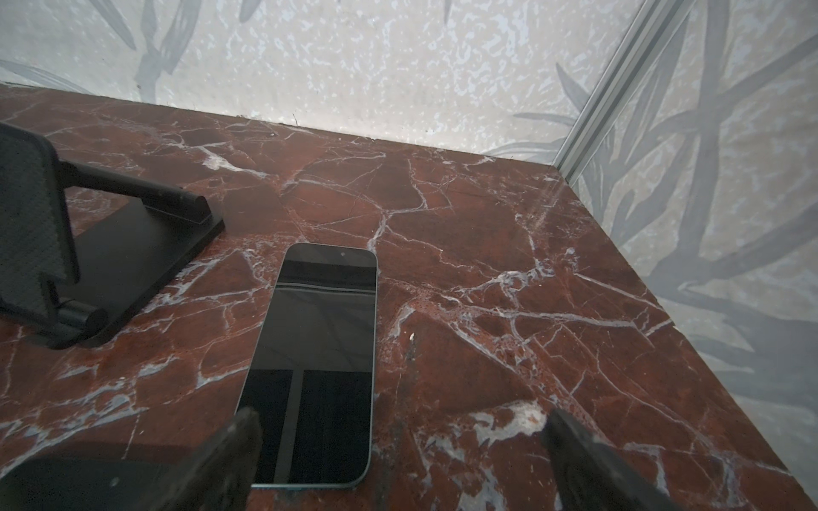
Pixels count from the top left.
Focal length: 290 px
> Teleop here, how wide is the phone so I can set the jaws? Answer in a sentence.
The span of the phone from edge to edge is 2.8 inches.
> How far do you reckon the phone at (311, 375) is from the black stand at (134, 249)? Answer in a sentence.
Going straight from the phone at (311, 375) to the black stand at (134, 249) covers 6.0 inches.
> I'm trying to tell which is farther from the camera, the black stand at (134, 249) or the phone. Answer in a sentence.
Between the black stand at (134, 249) and the phone, the one lying at greater depth is the black stand.
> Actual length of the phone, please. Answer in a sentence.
From one end to the other, the phone is roughly 5.8 inches.
